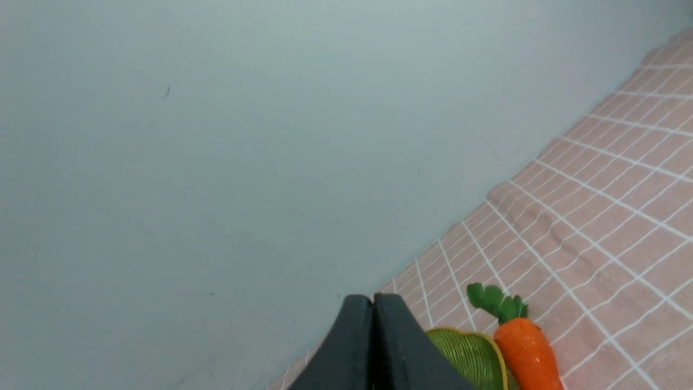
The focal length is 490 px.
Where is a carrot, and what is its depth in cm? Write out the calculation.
Position in the image: (521, 339)
Edge pixels: (498, 347), (536, 325)
Apparent size = √((536 - 498)² + (347 - 325)²) = 44 px
True size ≈ 3.5 cm
Depth = focal length × true size / apparent size = 490 × 3.5 / 44 = 39.0 cm
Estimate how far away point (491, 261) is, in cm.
59.9
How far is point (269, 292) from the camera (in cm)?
76.0
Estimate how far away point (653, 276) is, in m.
0.386
